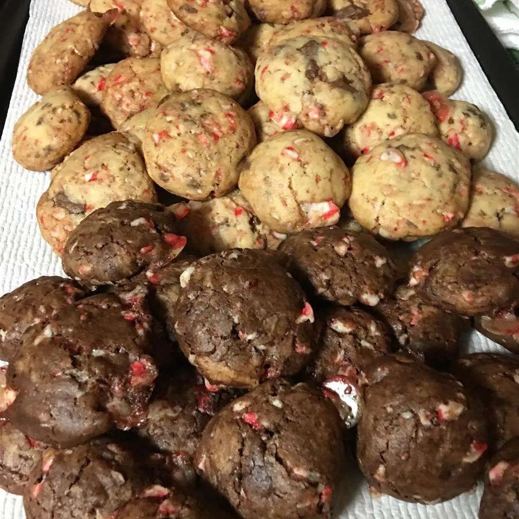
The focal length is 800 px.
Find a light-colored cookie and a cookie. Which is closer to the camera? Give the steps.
Light-colored cookie: pixel (91, 186), depth ≈ 33.4 cm
Cookie: pixel (83, 372), depth ≈ 26.4 cm
Compare the depths: 26.4 < 33.4
Closer: cookie
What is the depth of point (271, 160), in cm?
32.5
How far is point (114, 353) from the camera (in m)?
0.27
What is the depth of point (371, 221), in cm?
32.6
